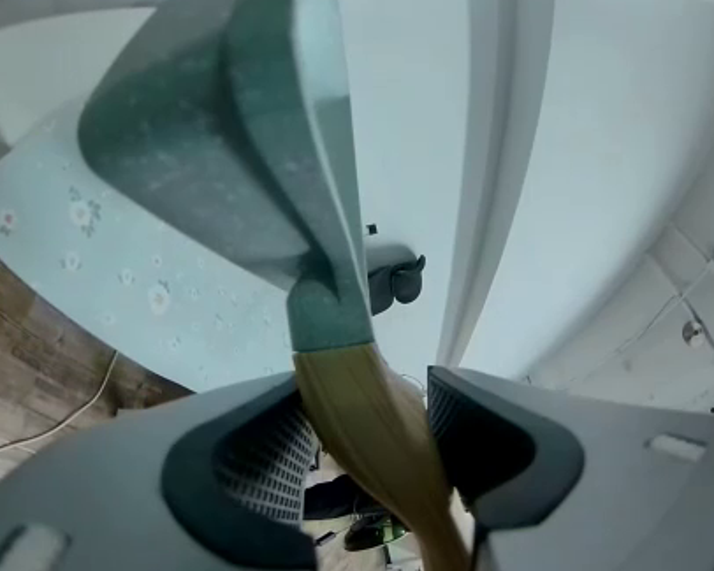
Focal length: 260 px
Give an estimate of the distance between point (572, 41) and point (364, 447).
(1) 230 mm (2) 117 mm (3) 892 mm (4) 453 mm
(3) 892 mm

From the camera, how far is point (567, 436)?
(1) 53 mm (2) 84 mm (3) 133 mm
(1) 53 mm

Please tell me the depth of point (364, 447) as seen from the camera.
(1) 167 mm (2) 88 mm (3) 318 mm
(2) 88 mm

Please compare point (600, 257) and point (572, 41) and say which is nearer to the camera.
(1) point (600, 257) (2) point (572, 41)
(2) point (572, 41)

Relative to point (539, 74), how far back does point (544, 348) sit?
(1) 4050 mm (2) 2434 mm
(2) 2434 mm

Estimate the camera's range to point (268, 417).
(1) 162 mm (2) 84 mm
(2) 84 mm

